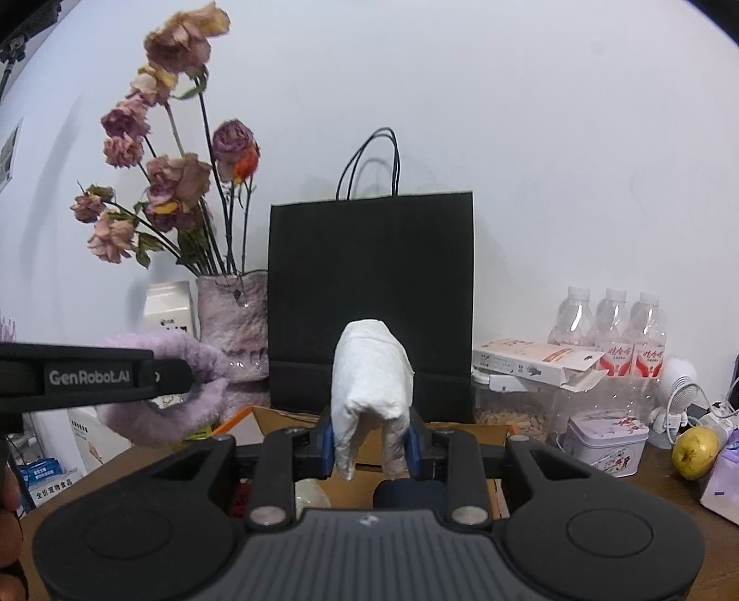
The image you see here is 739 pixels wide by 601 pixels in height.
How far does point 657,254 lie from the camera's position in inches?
14.83

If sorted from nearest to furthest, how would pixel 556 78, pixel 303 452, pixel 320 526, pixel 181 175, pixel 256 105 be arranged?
pixel 320 526 < pixel 303 452 < pixel 181 175 < pixel 556 78 < pixel 256 105

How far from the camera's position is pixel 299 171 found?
0.490 metres

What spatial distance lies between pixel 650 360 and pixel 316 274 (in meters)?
0.477

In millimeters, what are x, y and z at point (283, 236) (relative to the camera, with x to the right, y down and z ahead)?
(-107, -120, 404)

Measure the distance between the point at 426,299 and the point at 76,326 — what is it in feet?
3.226

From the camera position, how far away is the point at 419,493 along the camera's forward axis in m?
0.282

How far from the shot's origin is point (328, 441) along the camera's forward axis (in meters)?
0.106

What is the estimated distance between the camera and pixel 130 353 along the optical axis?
100 millimetres

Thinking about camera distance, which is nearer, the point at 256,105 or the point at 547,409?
the point at 547,409

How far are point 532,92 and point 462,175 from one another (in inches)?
7.37

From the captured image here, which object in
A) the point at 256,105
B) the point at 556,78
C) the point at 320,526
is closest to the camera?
the point at 320,526

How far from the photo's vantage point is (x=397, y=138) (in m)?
0.446

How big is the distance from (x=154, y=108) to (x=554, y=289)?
2.832 feet

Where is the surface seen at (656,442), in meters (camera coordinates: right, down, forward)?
(0.435, 0.166, 0.368)

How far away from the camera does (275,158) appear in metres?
0.494

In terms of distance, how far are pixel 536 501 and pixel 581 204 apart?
48.7 cm

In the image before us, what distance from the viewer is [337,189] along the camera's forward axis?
48.1 centimetres

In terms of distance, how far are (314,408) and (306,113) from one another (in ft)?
1.492

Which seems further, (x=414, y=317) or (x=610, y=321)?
(x=610, y=321)

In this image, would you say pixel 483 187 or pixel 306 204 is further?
pixel 483 187

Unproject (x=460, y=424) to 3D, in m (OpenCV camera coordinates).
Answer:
(0.101, 0.102, 0.369)

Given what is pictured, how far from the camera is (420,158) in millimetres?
444
